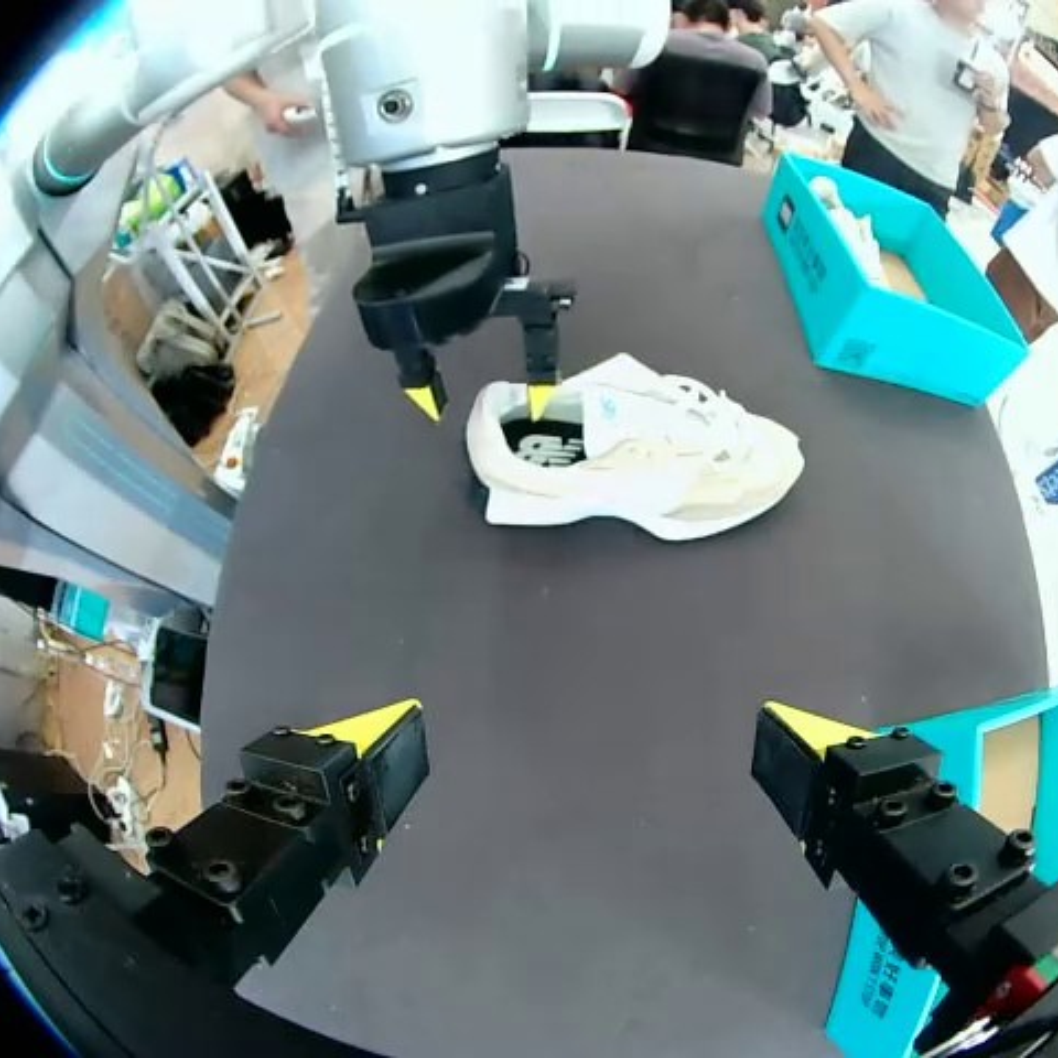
Question: Planning a pinch grasp on the white shoe at column 653, row 450: how wide is it? Reply in plain English.
Answer: The width of the white shoe at column 653, row 450 is 5.0 in.

Question: For this photo, is the teal shoebox at column 951, row 347 or the white shoe at column 653, row 450 closer to the camera? Reply in plain English.
Answer: Of the teal shoebox at column 951, row 347 and the white shoe at column 653, row 450, the shallower in depth is the white shoe.

